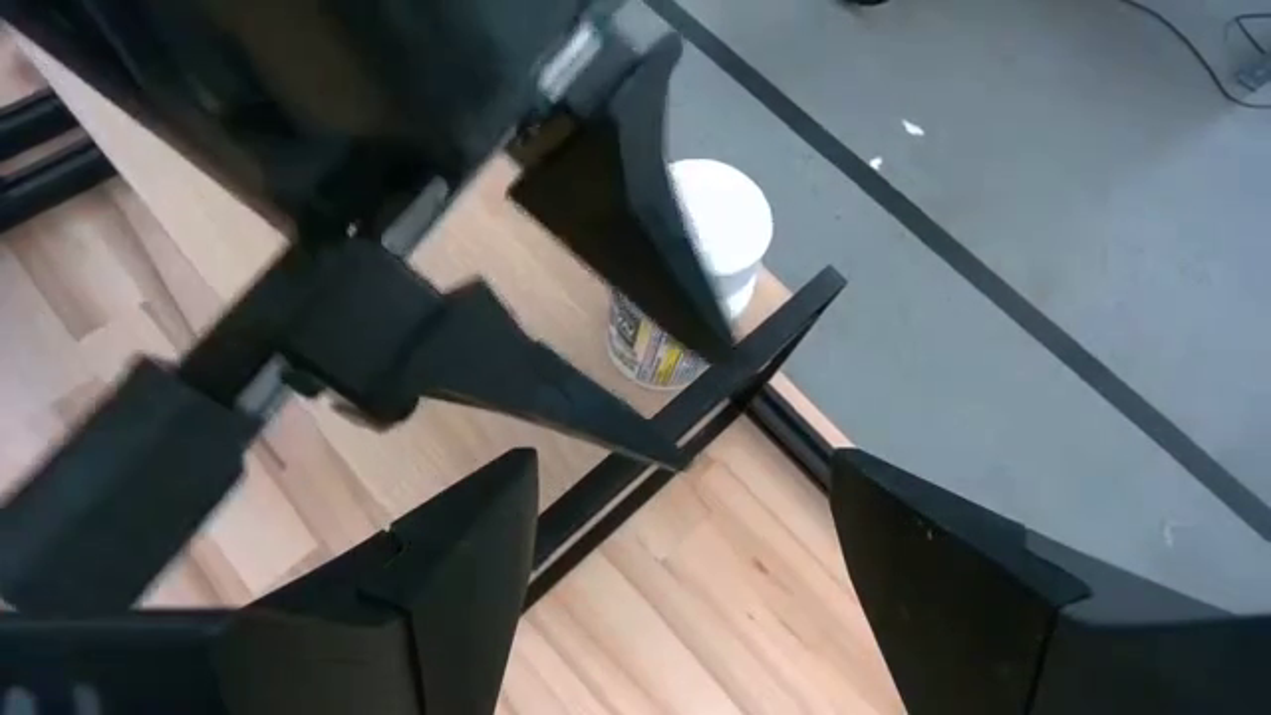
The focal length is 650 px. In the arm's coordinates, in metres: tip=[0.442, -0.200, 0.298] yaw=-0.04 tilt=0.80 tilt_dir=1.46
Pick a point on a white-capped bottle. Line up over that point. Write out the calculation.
White-capped bottle: pixel (725, 217)
Spot straight below the gripper: (614, 607)
Error right in the image ≈ 0.023 m
Error up in the image ≈ 0.098 m
Image right, in the arm's axes = (cos(yaw), sin(yaw)) = (cos(-0.04), sin(-0.04)) = (0.999, -0.040)
Image up, in the arm's axes = (-sin(yaw), cos(yaw)) = (0.040, 0.999)
Move = error right · image right + error up · image up = 0.023 · (0.999, -0.040) + 0.098 · (0.040, 0.999) = (0.027, 0.097) m
New position = tip + move = (0.442, -0.200) + (0.027, 0.097) = (0.469, -0.103) m
Length of the move = √(0.027² + 0.097²) = 0.101 m
Lined up before moving (within 0.02 m)? 0.101 ≥ 0.02, so no
